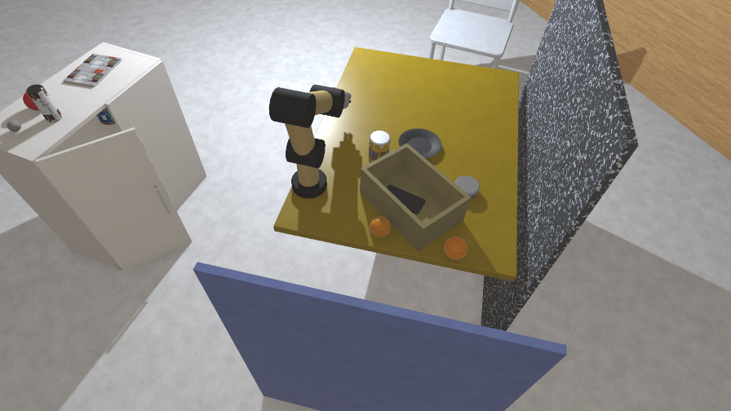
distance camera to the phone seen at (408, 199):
1.45 m.
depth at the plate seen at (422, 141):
1.65 m.
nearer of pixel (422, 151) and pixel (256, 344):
Pixel (256, 344).
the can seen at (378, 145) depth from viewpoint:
1.48 m.
